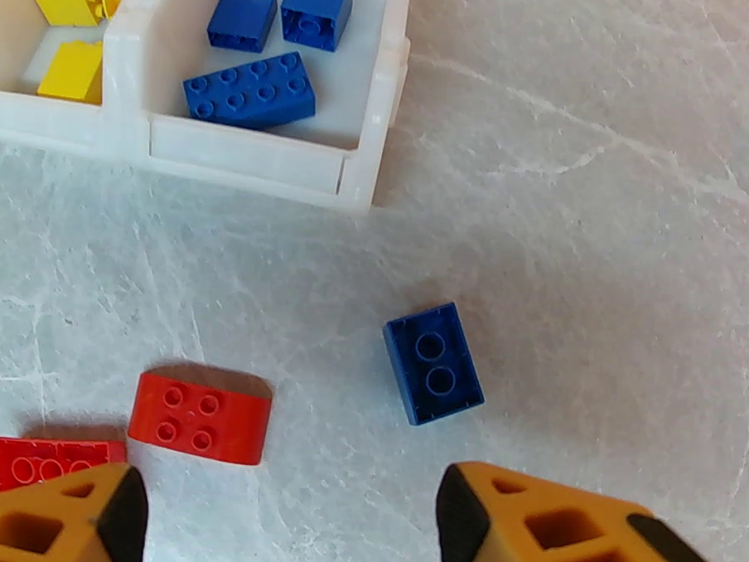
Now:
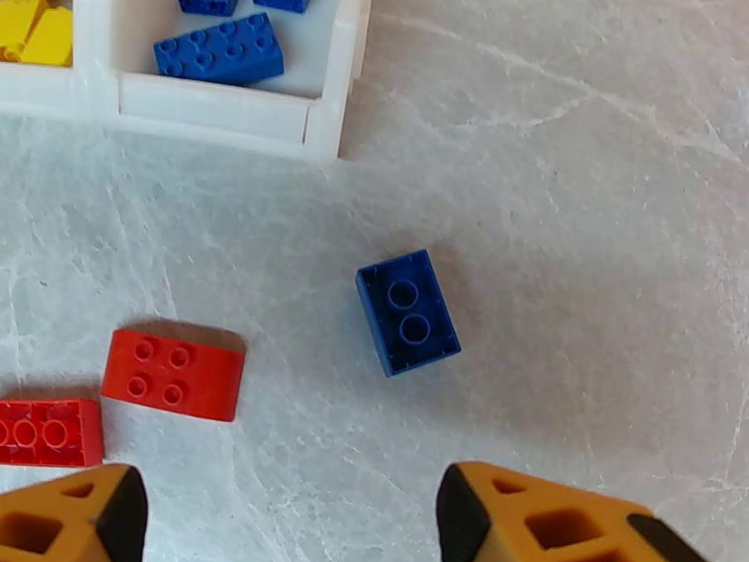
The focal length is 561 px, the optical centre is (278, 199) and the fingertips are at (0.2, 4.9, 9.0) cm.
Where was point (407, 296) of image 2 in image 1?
[434, 348]
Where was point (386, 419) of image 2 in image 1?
[408, 463]
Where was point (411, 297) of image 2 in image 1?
[438, 350]
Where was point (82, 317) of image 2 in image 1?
[108, 356]
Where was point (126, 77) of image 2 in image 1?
[157, 119]
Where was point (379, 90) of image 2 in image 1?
[409, 135]
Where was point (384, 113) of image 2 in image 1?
[414, 158]
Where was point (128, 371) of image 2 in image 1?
[156, 416]
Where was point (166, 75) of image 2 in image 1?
[199, 118]
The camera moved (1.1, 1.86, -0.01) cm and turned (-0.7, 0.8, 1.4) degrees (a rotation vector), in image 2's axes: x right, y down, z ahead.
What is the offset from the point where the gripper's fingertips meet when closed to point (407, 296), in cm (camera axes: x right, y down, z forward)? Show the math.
Same point in image 1: (434, 348)
Lens distortion: too large to triangulate
Estimated depth ≈ 23.2 cm
Right of the camera ≈ 5.5 cm
Down from the camera ≈ 4.1 cm
Offset = (right, down, depth) − fingertips = (5.5, 4.1, 23.2) − (0.2, 4.9, 9.0) = (5.3, -0.8, 14.2) cm
Between the fingers? no
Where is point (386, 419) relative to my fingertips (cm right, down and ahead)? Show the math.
Same point in image 1: (408, 463)
Lens distortion: too large to triangulate
Estimated depth ≈ 23.1 cm
Right of the camera ≈ 4.8 cm
Down from the camera ≈ 9.7 cm
Offset = (right, down, depth) − fingertips = (4.8, 9.7, 23.1) − (0.2, 4.9, 9.0) = (4.6, 4.8, 14.1) cm
Between the fingers? no
